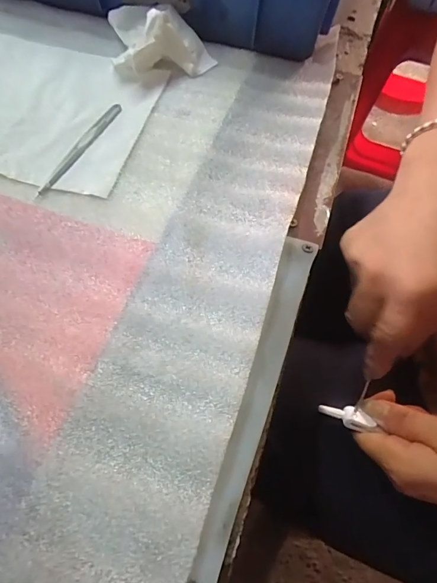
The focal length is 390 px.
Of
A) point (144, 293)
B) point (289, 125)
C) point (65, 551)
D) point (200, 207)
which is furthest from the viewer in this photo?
point (289, 125)

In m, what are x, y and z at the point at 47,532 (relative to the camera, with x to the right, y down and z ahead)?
(-0.074, 0.105, 0.168)

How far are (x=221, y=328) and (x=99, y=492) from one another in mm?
97

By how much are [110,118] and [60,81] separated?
6.7 centimetres

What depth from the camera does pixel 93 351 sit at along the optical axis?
0.686 feet

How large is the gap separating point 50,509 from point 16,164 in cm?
22.9

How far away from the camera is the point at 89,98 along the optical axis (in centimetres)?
31.7

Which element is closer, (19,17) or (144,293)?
(144,293)

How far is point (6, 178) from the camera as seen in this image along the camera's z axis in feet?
0.89

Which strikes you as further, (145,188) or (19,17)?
(19,17)

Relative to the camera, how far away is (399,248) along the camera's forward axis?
22.4cm

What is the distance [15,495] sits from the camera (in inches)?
6.91

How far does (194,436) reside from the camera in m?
0.18

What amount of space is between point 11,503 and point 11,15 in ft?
1.42

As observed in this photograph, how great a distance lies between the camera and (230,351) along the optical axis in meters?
0.20

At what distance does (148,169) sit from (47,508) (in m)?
0.22

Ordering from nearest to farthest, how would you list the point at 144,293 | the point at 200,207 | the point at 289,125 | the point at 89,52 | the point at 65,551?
the point at 65,551 < the point at 144,293 < the point at 200,207 < the point at 289,125 < the point at 89,52

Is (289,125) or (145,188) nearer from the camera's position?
(145,188)

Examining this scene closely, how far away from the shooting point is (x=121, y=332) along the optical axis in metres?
0.21

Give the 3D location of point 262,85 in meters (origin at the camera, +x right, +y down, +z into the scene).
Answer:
(0.038, -0.179, 0.335)

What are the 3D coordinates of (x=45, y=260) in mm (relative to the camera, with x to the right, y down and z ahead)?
(-108, -19, 240)

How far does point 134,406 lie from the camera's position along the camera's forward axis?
0.19 metres

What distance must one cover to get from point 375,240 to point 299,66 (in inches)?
8.59
